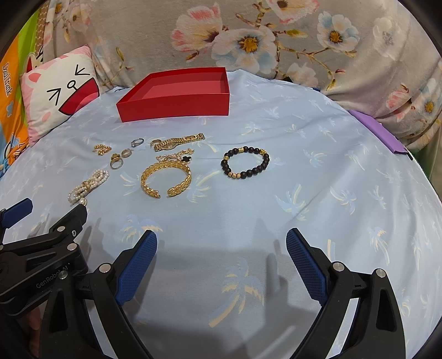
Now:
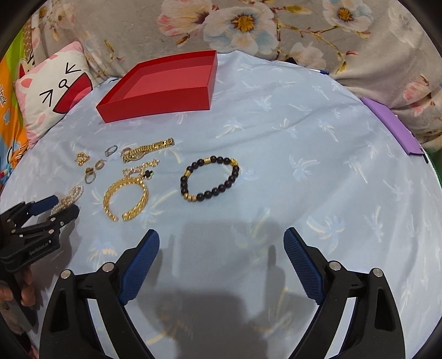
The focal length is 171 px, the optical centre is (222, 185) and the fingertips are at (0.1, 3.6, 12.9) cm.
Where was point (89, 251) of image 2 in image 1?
[123, 231]
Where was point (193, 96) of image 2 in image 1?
[214, 102]
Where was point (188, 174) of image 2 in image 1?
[227, 158]
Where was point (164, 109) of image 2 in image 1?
[185, 112]
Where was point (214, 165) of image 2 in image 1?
[246, 154]
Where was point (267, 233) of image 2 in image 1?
[304, 200]
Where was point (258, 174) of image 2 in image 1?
[284, 161]
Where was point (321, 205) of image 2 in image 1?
[336, 182]
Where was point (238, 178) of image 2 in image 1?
[269, 163]
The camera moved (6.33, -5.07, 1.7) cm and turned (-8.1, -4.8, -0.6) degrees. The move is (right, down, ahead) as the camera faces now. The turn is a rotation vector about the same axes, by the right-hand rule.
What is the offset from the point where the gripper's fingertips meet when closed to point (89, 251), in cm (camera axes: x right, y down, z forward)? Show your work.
Same point in image 1: (123, 231)
Lens distortion: too large to triangulate
Depth by eye ≈ 13.6 cm
Right of the camera ≈ -14.7 cm
Down from the camera ≈ 7.3 cm
Offset = (right, down, depth) - fingertips = (-14.7, 7.3, 13.6) - (0.1, 3.6, 12.9) = (-14.8, 3.7, 0.7) cm
Between the fingers? no
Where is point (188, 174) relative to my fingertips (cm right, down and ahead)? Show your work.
Same point in image 1: (227, 158)
Lens distortion: small
With the camera's turn undone = (227, 158) rotated by (8.1, 4.8, 0.6) degrees = (242, 132)
Parallax in x = 242 - 188 = 54 px
Pixels from centre = 242 - 222 = 20 px
Depth = (focal length · move right - pixels from centre · move ahead) / parallax = (171 · 6.33 - 20 · 1.7) / 54 = (1082.43 - 34) / 54 = 1048.43 / 54 = 19.4 cm
Right of the camera = (x - centre x) · depth / focal length = (188 - 222) · 19.4 / 171 = -3.9 cm
Down from the camera = (y - centre y) · depth / focal length = (174 - 185) · 19.4 / 171 = -1.2 cm
Offset = (right, down, depth) - fingertips = (-3.9, -1.2, 19.4) - (0.1, 3.6, 12.9) = (-4.0, -4.8, 6.5) cm
Between the fingers? no
